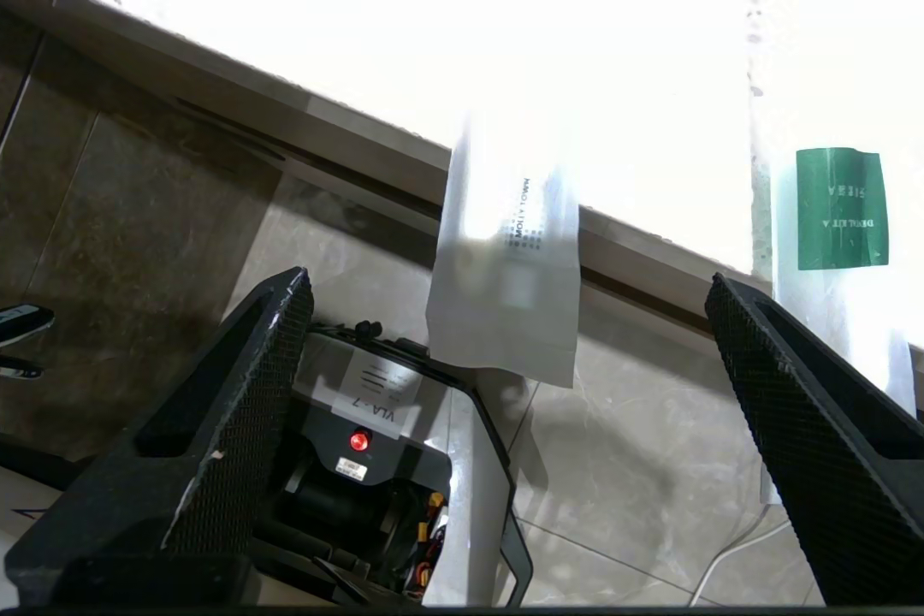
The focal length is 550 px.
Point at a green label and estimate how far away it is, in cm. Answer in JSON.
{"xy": [841, 185], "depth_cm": 13.1}
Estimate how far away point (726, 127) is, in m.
0.14
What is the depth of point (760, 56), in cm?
14.0
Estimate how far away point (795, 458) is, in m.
0.09
